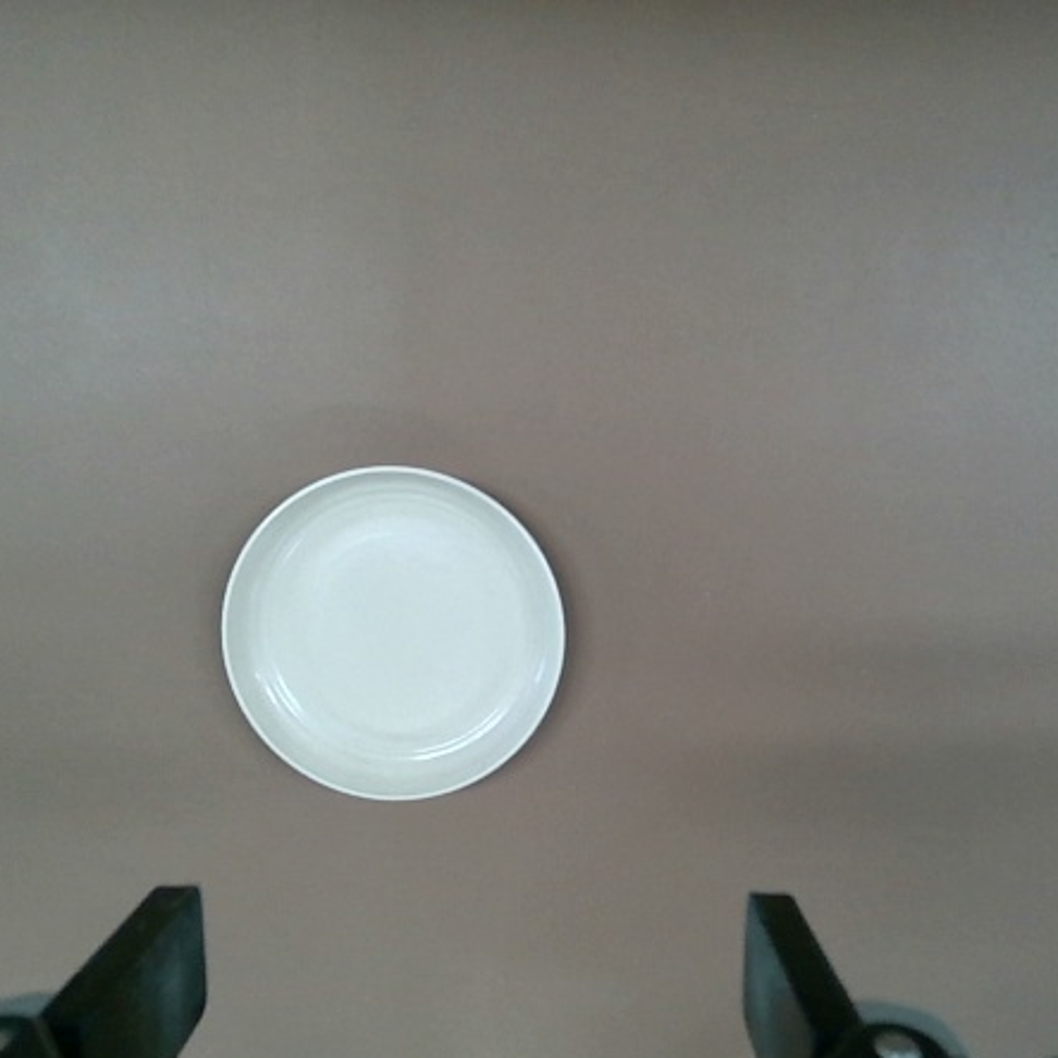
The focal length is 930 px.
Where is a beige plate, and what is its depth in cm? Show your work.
Position in the image: (395, 629)
Opposite edges: (220, 632), (567, 632)
Apparent size = 567 - 220 = 347 px
True size ≈ 20.2 cm
Distance from the camera = focal length · true size / apparent size = 930 · 20.2 / 347 = 54.1 cm
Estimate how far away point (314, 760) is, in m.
0.557
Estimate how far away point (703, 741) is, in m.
0.568
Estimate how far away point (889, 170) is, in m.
0.519
